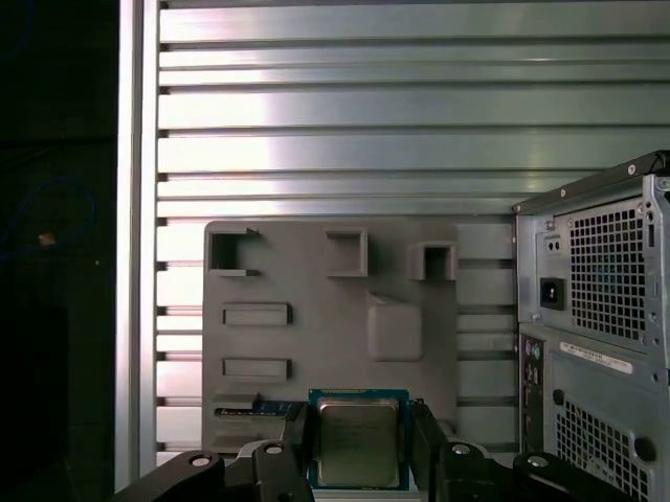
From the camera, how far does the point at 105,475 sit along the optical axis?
1.194 meters

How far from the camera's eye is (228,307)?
347mm

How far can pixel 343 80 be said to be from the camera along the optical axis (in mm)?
370

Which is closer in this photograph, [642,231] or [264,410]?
[642,231]

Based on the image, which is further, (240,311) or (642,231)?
(240,311)

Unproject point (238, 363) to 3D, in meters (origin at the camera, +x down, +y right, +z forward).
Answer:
(0.090, -0.082, 0.347)

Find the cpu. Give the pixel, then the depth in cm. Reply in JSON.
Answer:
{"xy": [358, 440], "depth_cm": 14.8}

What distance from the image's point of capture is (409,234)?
35.7 cm

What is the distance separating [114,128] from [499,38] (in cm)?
120.1

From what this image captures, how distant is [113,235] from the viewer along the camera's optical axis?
4.074 feet

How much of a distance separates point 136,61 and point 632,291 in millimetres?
426

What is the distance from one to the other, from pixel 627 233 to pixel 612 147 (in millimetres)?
169

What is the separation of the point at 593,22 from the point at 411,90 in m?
0.173

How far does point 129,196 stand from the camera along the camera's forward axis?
0.368 meters

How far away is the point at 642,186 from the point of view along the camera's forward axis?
0.216 metres

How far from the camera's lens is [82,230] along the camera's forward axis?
4.027 feet

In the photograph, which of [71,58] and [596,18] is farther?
[71,58]

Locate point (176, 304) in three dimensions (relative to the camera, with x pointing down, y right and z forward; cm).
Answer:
(4.3, -14.1, 36.6)
